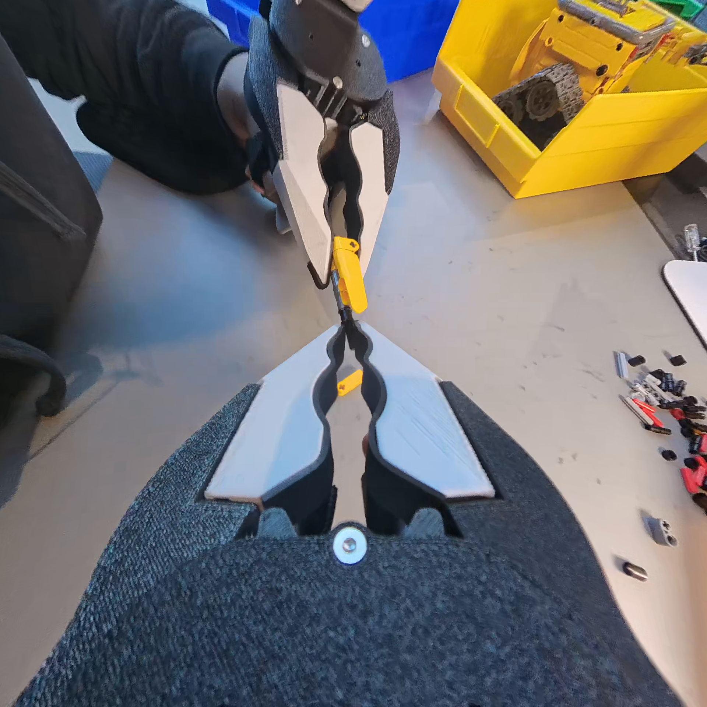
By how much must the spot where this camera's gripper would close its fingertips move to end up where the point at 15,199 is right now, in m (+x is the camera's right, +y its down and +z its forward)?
(-0.179, -0.067, 0.005)

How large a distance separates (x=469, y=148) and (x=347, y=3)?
0.836ft

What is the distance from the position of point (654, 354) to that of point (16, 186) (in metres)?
0.462

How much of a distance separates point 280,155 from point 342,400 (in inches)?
5.79

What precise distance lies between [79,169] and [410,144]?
324 millimetres

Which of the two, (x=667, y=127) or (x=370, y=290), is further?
(x=667, y=127)

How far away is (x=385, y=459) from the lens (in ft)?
0.233

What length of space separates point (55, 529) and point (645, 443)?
38.1 centimetres

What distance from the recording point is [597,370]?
0.244m

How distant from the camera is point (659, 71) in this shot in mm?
329

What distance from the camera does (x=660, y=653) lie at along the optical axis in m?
0.164

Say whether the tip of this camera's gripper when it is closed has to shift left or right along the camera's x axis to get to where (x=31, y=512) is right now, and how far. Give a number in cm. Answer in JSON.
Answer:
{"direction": "left", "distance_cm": 17.2}

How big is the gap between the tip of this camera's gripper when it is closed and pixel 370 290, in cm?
10.9

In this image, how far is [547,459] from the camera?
0.206m

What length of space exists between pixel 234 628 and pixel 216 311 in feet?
0.707

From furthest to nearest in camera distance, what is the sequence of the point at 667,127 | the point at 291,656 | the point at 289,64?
the point at 667,127
the point at 289,64
the point at 291,656

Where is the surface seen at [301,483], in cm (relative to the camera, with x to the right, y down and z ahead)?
(-1.2, 2.9, 6.7)

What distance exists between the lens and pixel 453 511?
0.199 feet

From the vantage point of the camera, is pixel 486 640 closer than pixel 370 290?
Yes

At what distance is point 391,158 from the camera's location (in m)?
0.186

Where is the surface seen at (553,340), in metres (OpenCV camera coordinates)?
(0.171, -0.011, 0.253)

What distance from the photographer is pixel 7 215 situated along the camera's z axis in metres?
0.158

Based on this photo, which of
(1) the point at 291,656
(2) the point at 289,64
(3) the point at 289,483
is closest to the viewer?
(1) the point at 291,656

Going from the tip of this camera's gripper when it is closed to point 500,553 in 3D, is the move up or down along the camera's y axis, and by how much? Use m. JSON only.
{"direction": "down", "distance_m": 0.051}

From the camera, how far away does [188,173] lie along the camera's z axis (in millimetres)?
265

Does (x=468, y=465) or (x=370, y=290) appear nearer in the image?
(x=468, y=465)

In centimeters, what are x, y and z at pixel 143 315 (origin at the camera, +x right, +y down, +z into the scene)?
(-15.3, -2.8, 21.7)
